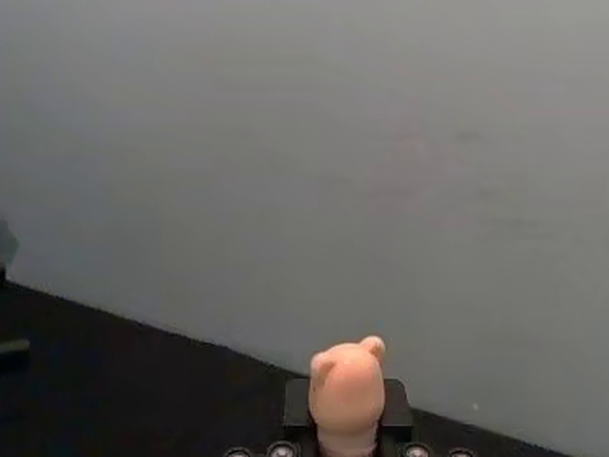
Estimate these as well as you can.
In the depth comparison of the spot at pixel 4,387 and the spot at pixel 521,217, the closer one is the spot at pixel 521,217.
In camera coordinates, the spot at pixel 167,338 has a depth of 0.648 m.
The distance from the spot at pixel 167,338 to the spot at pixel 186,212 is 0.128 m.
